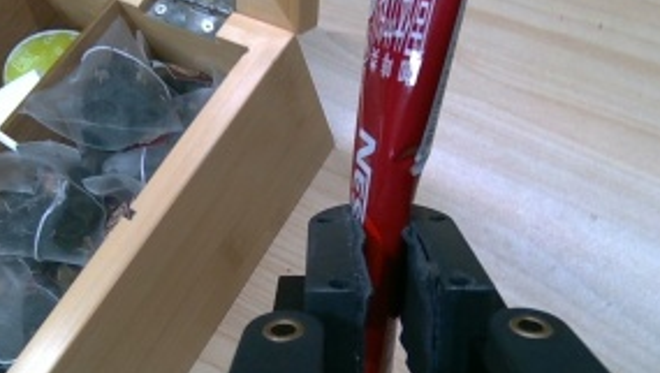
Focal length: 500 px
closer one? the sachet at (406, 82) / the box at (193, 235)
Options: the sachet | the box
the sachet
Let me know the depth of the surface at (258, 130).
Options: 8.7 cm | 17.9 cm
17.9 cm
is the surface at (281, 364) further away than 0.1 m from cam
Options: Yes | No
No
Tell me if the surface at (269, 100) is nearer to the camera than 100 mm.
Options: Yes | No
No
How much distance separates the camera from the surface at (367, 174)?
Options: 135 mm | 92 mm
92 mm
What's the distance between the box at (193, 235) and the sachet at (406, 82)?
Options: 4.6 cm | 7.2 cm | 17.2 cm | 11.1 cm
11.1 cm
